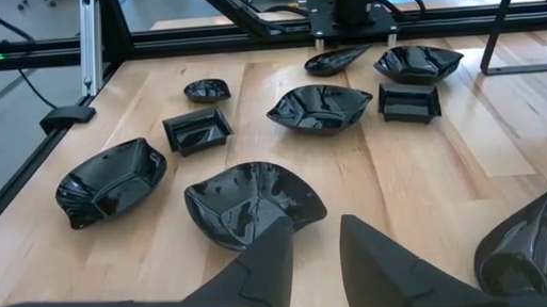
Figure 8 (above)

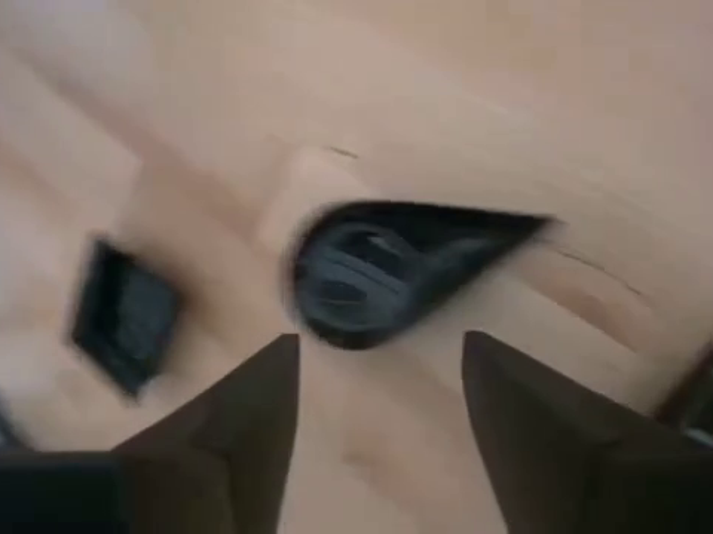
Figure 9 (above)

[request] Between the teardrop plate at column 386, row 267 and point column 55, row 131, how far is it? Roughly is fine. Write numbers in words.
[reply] twenty-three centimetres
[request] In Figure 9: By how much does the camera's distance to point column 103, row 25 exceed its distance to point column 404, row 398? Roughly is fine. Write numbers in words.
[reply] seven centimetres
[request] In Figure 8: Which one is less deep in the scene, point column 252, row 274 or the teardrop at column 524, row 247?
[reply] point column 252, row 274
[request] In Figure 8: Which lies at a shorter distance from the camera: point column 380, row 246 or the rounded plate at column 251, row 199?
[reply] point column 380, row 246
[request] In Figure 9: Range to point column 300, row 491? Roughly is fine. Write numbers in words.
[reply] nineteen centimetres
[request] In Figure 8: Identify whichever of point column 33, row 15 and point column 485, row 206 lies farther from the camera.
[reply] point column 33, row 15
